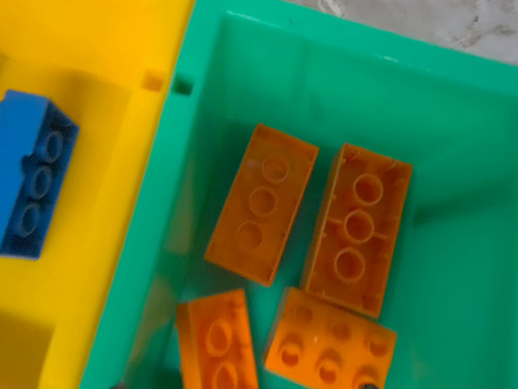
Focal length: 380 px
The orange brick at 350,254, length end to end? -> Approx. 0.063 m
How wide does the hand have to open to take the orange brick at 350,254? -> Approx. 0.035 m
